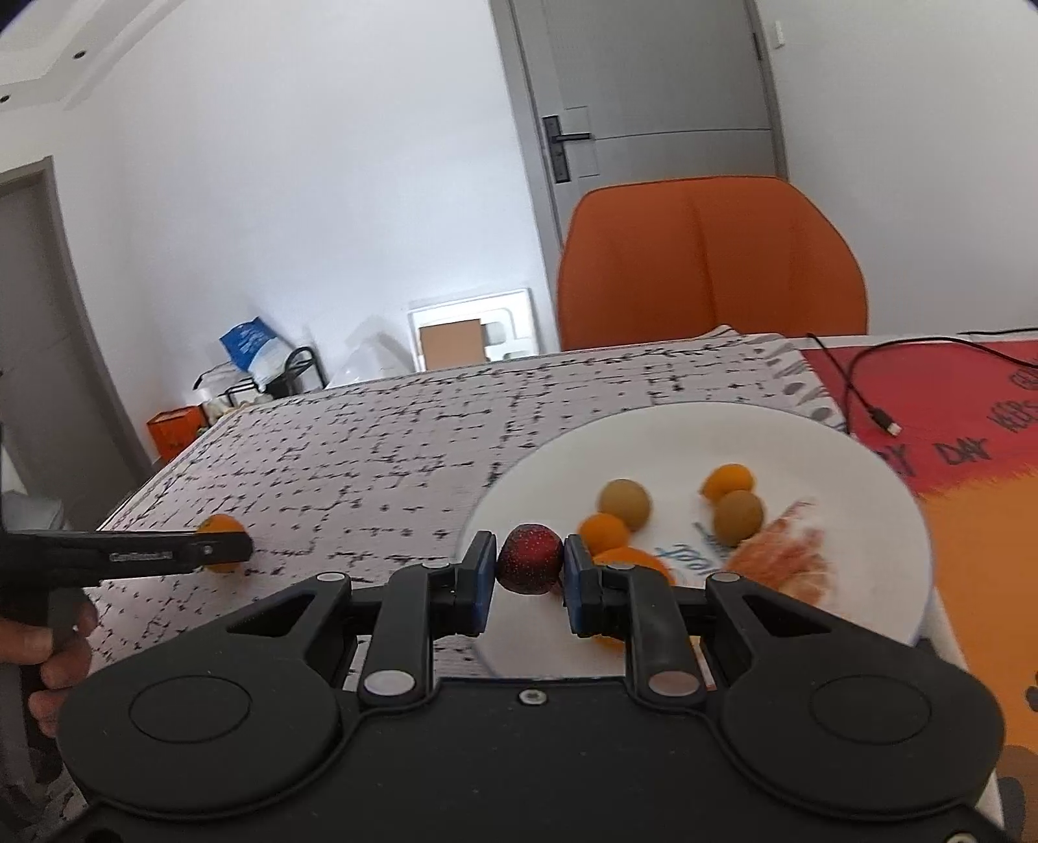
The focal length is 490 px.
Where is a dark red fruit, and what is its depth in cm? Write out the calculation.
Pixel: (529, 559)
Endpoints: (523, 595), (537, 524)
Apparent size = sqrt((537 - 523)^2 + (595 - 524)^2) = 72 px
True size: about 1.9 cm
Distance from the camera = focal length * true size / apparent size = 490 * 1.9 / 72 = 12.9 cm
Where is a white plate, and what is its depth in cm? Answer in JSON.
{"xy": [844, 467], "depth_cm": 20.1}
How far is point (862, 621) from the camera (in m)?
0.14
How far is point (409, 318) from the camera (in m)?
1.72
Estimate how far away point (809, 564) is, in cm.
17.0
